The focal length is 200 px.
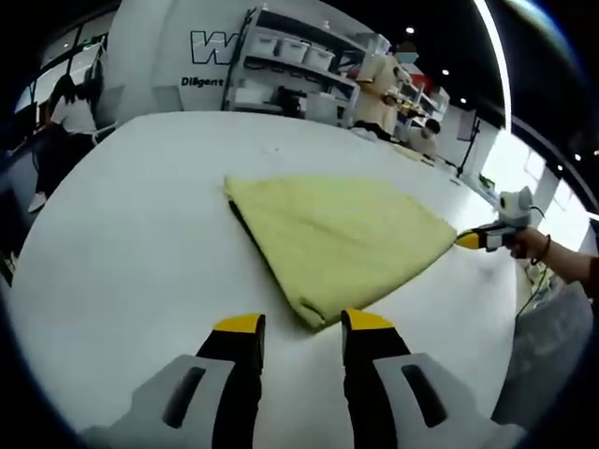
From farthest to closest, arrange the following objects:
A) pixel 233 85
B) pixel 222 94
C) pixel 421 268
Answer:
1. pixel 222 94
2. pixel 233 85
3. pixel 421 268

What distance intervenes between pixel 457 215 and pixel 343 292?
51.9 centimetres

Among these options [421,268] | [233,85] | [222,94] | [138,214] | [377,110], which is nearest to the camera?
[138,214]

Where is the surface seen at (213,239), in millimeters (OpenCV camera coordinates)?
(-83, 14, 170)

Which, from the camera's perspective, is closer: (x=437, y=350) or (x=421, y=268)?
(x=437, y=350)

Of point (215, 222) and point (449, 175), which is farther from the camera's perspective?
point (449, 175)

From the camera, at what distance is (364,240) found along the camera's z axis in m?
0.22

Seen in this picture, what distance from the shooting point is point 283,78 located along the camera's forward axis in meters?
2.10

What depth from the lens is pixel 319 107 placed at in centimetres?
183.3

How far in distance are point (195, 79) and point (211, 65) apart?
248 mm

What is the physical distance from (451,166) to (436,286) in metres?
2.01

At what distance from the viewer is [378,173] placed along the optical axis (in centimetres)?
49.4

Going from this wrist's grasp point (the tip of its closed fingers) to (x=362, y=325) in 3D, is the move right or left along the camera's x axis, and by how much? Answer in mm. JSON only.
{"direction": "right", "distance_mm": 32}

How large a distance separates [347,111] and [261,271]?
8.673 feet

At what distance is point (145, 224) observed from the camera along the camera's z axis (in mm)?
155

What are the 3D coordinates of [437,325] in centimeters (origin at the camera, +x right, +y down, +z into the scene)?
(13.4, 10.1, 14.8)

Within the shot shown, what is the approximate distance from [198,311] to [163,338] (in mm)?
34

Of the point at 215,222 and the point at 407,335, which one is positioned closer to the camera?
the point at 407,335

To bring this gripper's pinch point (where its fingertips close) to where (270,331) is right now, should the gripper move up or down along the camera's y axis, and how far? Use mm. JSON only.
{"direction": "down", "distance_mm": 22}

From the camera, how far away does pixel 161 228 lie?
160 mm

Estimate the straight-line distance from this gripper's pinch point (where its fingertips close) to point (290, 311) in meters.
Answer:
0.02

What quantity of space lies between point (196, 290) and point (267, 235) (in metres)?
0.08

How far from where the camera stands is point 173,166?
10.25 inches

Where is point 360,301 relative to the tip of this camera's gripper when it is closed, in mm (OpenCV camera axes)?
(47, 10, 20)

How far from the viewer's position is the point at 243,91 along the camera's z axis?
153.1 cm

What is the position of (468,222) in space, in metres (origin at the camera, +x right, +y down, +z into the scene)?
(0.498, -0.008, 0.452)

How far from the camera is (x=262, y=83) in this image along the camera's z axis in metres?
2.03
